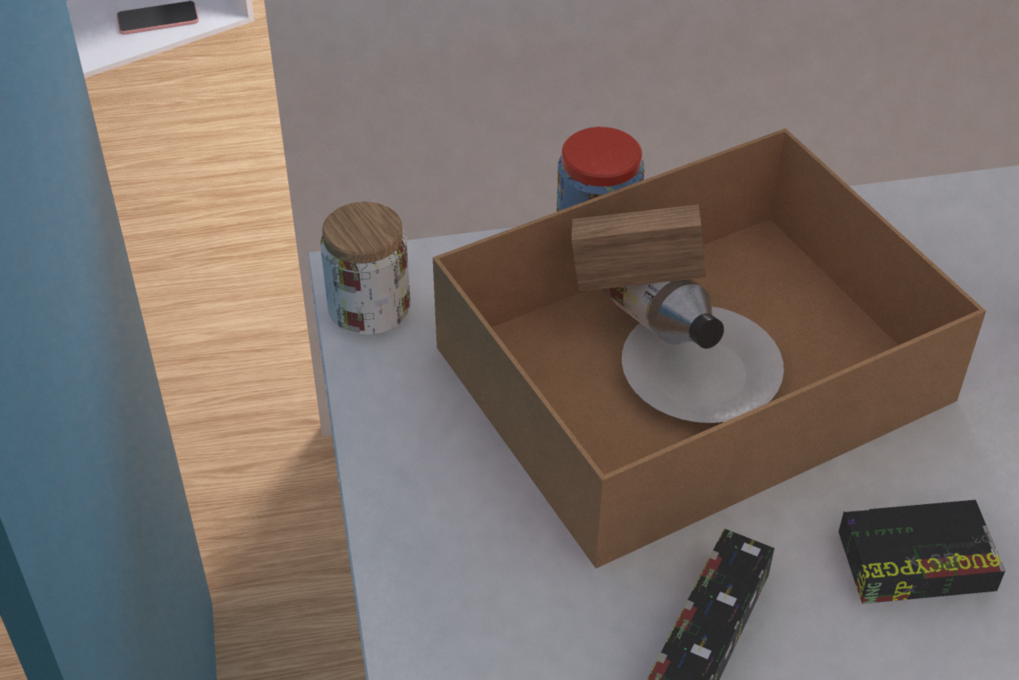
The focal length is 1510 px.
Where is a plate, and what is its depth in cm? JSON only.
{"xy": [705, 373], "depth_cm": 144.1}
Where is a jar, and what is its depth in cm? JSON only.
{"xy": [365, 267], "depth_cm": 141.6}
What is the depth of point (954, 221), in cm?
160.5
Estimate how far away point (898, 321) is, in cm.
145.8
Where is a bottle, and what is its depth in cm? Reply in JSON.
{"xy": [671, 310], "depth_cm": 138.9}
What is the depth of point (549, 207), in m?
1.958
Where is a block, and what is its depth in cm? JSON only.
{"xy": [638, 248], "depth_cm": 138.9}
